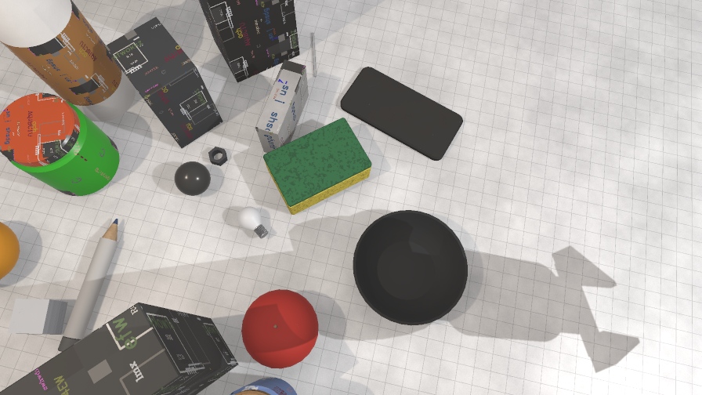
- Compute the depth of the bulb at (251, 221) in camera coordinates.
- roughly 51.6cm
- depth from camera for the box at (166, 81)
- roughly 45.7cm
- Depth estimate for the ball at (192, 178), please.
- roughly 51.4cm
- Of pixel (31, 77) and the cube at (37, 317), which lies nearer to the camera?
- the cube at (37, 317)
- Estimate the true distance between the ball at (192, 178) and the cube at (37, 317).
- roughly 20.5cm
